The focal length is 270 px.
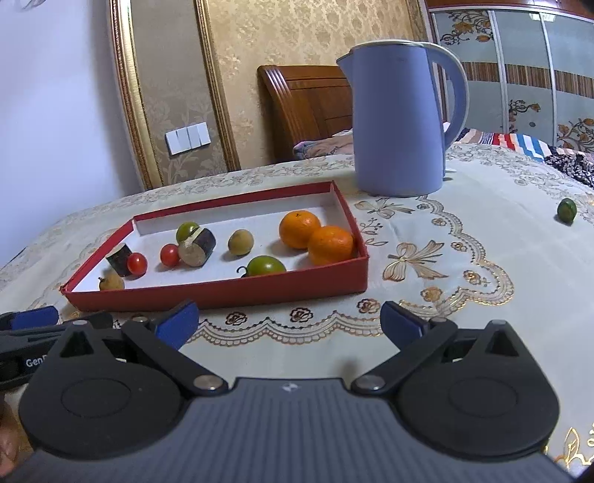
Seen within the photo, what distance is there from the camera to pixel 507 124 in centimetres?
231.8

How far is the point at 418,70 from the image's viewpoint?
1.020 ft

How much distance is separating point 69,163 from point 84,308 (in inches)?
34.15

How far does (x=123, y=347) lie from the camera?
2.88 inches

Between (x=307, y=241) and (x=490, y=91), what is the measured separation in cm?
356.2

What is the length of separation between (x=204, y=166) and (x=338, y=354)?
40.82 inches

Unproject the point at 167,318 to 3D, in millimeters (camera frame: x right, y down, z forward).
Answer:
(-47, 32, 97)

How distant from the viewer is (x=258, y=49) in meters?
1.118

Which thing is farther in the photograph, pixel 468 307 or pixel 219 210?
pixel 219 210

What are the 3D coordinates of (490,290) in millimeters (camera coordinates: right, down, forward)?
(168, 46, 183)

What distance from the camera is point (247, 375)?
0.167 meters

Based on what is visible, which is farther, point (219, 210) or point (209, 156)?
point (209, 156)

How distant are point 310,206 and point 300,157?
0.848 m

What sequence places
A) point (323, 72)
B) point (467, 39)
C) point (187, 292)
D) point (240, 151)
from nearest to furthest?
1. point (187, 292)
2. point (240, 151)
3. point (323, 72)
4. point (467, 39)

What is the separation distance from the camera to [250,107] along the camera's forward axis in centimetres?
117.8

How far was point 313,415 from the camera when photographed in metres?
0.047

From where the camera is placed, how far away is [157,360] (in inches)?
2.43

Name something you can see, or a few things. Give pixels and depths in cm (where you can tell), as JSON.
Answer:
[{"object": "red tray", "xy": [223, 292], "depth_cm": 21.7}, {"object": "stray green fruit", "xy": [566, 211]}]
